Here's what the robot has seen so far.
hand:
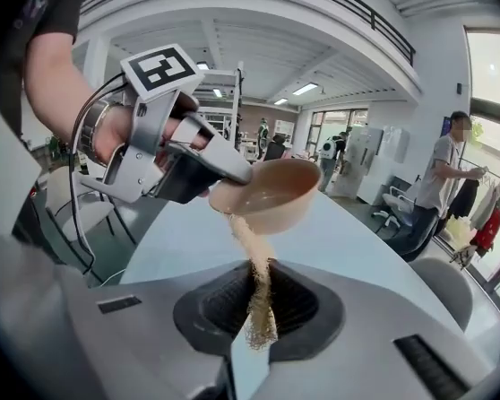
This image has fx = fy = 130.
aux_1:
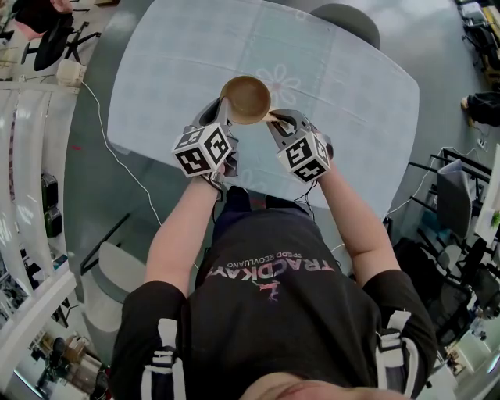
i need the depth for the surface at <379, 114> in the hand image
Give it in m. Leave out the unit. 2.02
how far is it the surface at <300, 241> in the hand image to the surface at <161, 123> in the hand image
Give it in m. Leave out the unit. 0.35
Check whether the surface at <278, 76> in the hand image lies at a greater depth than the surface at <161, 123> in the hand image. Yes.
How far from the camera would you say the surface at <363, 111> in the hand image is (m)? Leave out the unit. 2.59
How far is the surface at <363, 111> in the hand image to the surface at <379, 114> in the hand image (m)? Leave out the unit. 0.72
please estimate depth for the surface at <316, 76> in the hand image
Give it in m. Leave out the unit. 2.27
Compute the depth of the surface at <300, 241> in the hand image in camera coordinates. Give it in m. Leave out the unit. 0.32
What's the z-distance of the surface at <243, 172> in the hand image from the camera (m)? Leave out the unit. 0.17
